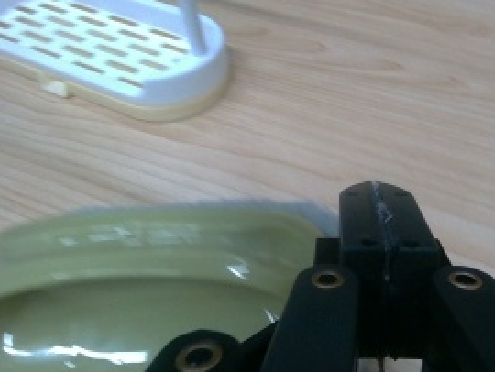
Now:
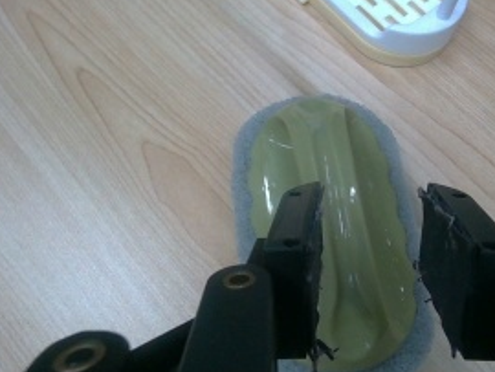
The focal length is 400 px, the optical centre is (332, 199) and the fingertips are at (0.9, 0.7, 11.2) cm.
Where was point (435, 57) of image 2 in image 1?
[220, 99]
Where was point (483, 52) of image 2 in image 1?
[266, 80]
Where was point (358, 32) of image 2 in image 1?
[123, 98]
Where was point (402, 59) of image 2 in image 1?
[181, 109]
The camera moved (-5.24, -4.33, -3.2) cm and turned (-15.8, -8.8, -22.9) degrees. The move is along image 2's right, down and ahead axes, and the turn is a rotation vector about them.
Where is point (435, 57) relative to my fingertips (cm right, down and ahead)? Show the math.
In image 1: (220, 99)
Lens distortion: small
With the camera's turn undone = (220, 99) rotated by (15.8, 8.8, 22.9) degrees = (348, -52)
Parallax in y = -52 − 57 = -109 px
Pixels from centre = -52 − 199 = -251 px
Depth = (focal length × move down − pixels from centre × move ahead) / parallax = (400 × (-4.33) − (-251) × (-3.2)) / (-109) = (-1732 − 803.2) / (-109) = -2535.2 / (-109) = 23.3 cm
Right of the camera = (x − centre x) × depth / focal length = (435 − 332) × 23.3 / 400 = 6.0 cm
Down from the camera = (y − centre y) × depth / focal length = (57 − 199) × 23.3 / 400 = -8.3 cm
Offset = (right, down, depth) − fingertips = (6.0, -8.3, 23.3) − (0.9, 0.7, 11.2) = (5.1, -9.0, 12.1) cm
If I closed now, would that point be between the fingertips? no
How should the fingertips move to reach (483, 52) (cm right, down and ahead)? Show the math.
In image 1: (266, 80)
Lens distortion: small
With the camera's turn undone = (266, 80) rotated by (15.8, 8.8, 22.9) degrees = (404, -57)
Parallax in y = -57 − 52 = -109 px
Pixels from centre = -57 − 199 = -256 px
Depth = (focal length × move down − pixels from centre × move ahead) / parallax = (400 × (-4.33) − (-256) × (-3.2)) / (-109) = (-1732 − 819.2) / (-109) = -2551.2 / (-109) = 23.4 cm
Right of the camera = (x − centre x) × depth / focal length = (483 − 332) × 23.4 / 400 = 8.8 cm
Down from the camera = (y − centre y) × depth / focal length = (52 − 199) × 23.4 / 400 = -8.6 cm
Offset = (right, down, depth) − fingertips = (8.8, -8.6, 23.4) − (0.9, 0.7, 11.2) = (7.9, -9.3, 12.2) cm
If I closed now, would that point be between the fingertips? no
